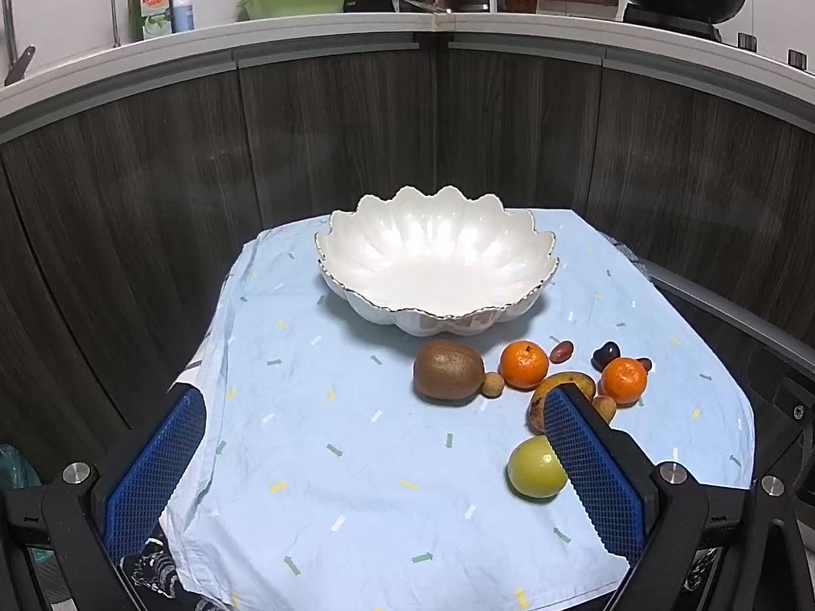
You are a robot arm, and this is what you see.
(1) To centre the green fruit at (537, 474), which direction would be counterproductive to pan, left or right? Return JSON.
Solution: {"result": "left"}
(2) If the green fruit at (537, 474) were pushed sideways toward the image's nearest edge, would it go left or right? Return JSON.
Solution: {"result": "right"}
